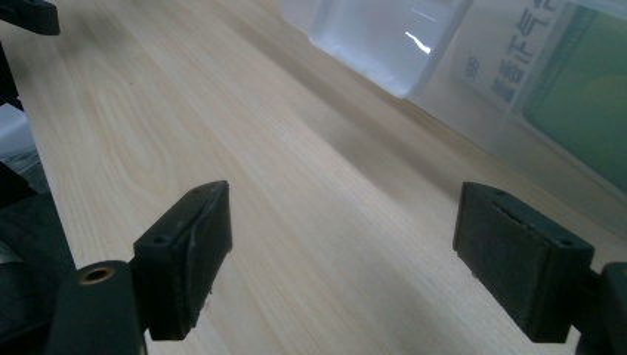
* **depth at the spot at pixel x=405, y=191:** 170 mm
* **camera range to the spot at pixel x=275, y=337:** 147 mm
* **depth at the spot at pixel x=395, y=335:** 138 mm
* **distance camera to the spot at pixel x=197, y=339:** 153 mm
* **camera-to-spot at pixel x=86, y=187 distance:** 214 mm
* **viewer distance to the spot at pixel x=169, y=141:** 221 mm
